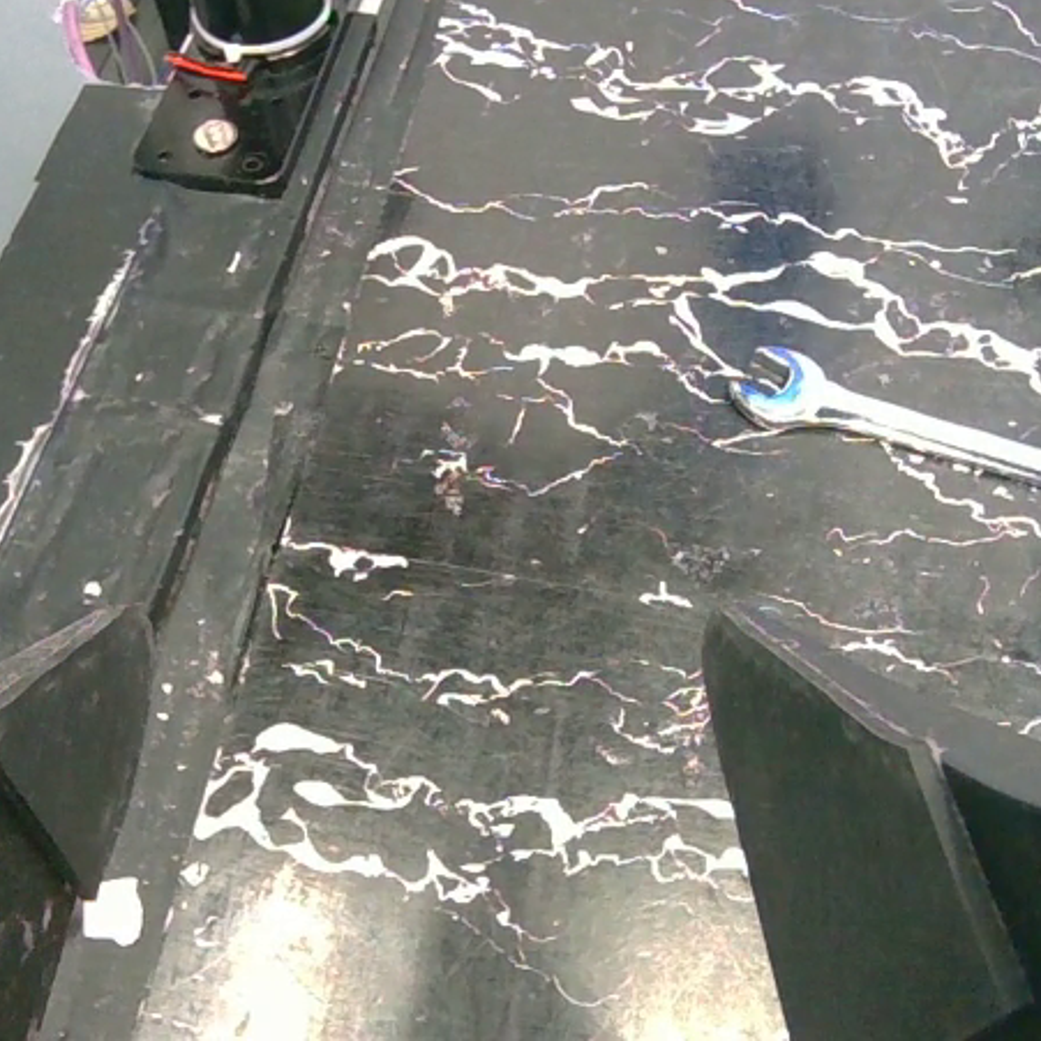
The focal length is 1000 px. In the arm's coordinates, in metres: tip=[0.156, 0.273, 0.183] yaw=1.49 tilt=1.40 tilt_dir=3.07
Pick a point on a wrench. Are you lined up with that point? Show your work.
Wrench: pixel (792, 400)
Where the gripper would land, going straight down: (446, 852)
Gap right in the picture ≈ 0.127 m
Gap up in the picture ≈ 0.152 m
Picture right, in the arm's axes = (cos(yaw), sin(yaw)) = (cos(1.49), sin(1.49)) = (0.081, 0.997)
Picture up, in the arm's axes = (-sin(yaw), cos(yaw)) = (-0.997, 0.081)
Move = gap right × picture right + gap up × picture up = 0.127 × (0.081, 0.997) + 0.152 × (-0.997, 0.081) = (-0.141, 0.139) m
Goal = tip + move = (0.156, 0.273) + (-0.141, 0.139) = (0.015, 0.412) m
Distance to move = √((-0.141)² + 0.139²) = 0.198 m
Lined up (within 0.02 m)? 0.198 ≥ 0.02, so no
